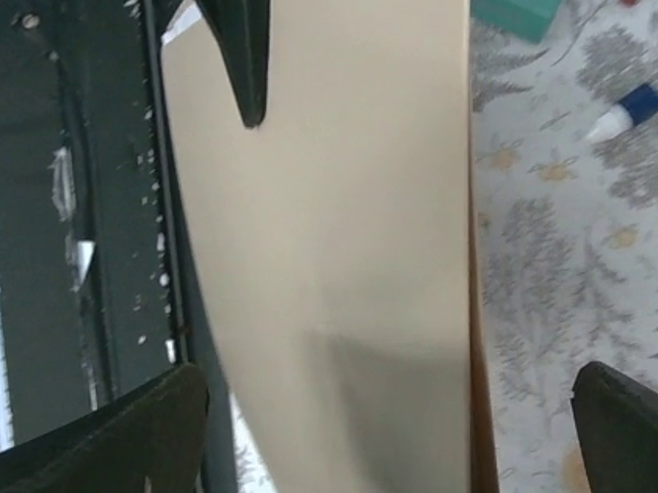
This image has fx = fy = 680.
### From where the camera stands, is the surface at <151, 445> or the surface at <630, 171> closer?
surface at <151, 445>

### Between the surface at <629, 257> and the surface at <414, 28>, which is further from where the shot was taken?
surface at <629, 257>

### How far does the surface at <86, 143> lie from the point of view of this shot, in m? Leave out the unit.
0.488

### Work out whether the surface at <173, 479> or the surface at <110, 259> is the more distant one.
surface at <110, 259>

